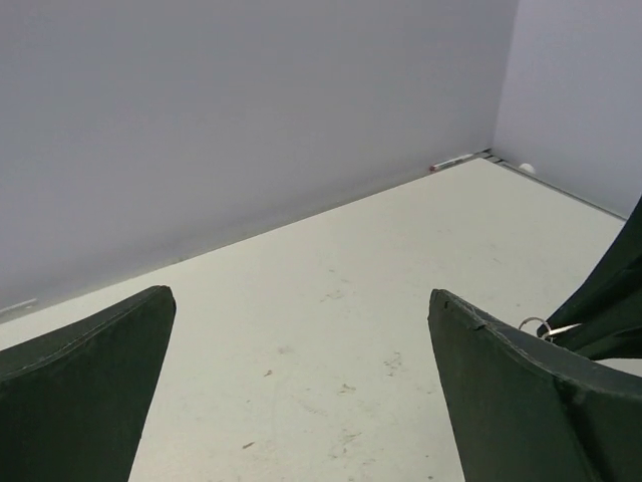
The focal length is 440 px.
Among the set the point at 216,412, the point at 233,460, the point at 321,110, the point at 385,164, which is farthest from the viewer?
the point at 385,164

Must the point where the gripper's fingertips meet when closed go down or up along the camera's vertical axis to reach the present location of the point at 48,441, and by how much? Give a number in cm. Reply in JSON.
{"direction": "down", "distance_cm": 1.9}

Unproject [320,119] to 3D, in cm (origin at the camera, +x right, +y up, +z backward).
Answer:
(-0.1, 21.5, -77.5)

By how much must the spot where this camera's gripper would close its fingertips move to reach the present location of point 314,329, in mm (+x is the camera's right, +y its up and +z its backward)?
(-1, -100, -431)

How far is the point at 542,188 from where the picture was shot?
853 millimetres

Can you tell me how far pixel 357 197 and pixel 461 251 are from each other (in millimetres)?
278

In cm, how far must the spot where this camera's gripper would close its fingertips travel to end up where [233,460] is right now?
36.2

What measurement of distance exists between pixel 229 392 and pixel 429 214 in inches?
18.93

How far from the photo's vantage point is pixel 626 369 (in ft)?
1.655

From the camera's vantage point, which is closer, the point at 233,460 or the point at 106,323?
the point at 106,323

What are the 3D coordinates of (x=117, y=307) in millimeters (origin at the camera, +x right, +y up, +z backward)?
(-56, -18, -118)

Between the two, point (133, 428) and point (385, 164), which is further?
point (385, 164)

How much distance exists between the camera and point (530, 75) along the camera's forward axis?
90.5cm

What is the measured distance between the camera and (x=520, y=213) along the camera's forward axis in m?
0.787

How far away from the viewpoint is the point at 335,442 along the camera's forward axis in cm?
44.7

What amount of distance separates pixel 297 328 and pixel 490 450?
19.49 inches

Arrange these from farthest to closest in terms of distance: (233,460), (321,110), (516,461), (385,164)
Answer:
(385,164) > (321,110) > (233,460) > (516,461)

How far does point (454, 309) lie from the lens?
4.82 inches

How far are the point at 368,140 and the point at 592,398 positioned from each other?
825mm

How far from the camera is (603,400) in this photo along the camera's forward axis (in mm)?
60

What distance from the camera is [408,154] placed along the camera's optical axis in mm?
930

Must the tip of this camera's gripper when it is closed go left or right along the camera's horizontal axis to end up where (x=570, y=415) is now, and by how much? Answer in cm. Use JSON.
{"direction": "right", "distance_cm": 4.6}

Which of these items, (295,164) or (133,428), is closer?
(133,428)

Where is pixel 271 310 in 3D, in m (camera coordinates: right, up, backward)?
(-0.070, -0.099, -0.613)

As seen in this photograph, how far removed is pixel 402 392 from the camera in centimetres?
49.3

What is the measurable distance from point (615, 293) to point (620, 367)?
39.5cm

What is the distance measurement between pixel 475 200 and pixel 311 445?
569 millimetres
